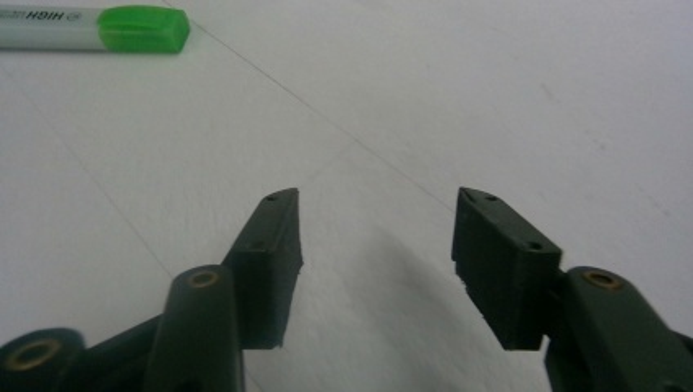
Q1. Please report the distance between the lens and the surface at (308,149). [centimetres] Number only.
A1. 15.9

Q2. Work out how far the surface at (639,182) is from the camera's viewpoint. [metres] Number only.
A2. 0.149

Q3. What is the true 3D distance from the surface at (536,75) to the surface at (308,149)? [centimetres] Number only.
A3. 12.3

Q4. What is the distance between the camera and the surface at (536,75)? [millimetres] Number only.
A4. 180

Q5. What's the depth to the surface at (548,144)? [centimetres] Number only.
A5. 15.9

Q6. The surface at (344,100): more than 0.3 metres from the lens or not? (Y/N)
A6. N.

